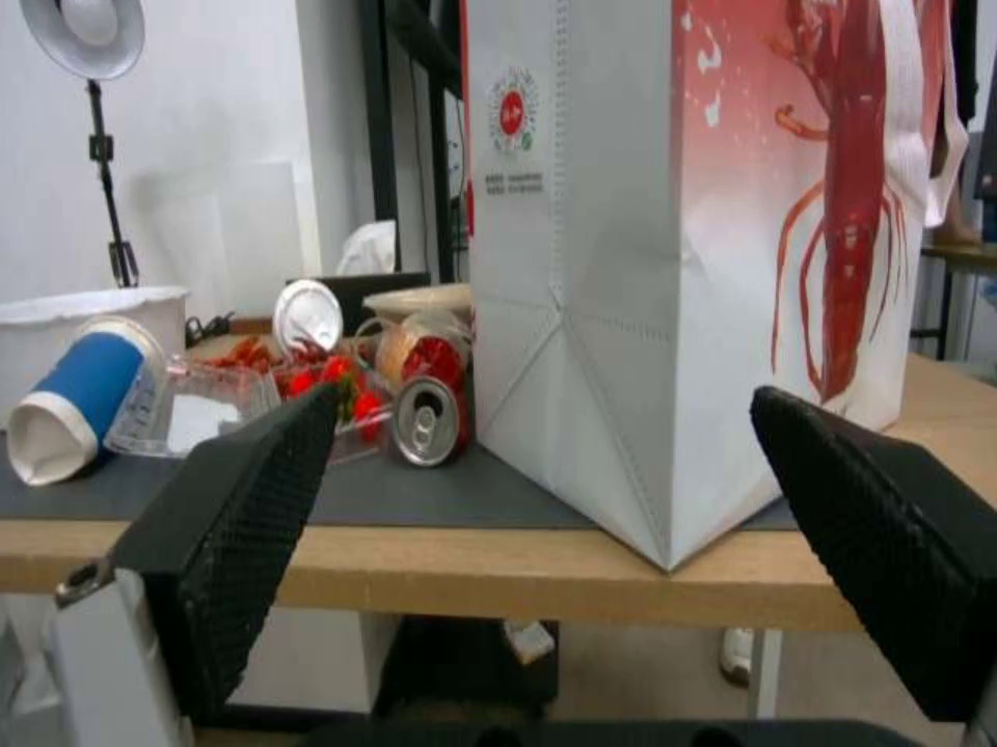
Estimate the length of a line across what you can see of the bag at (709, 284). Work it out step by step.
True size ≈ 30.6 cm
Endpoints: (473, 284), (914, 284)
Size in the image = 914 - 473 = 441 px
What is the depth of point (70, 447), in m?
0.40
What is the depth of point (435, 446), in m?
0.38
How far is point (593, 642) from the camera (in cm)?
134.8
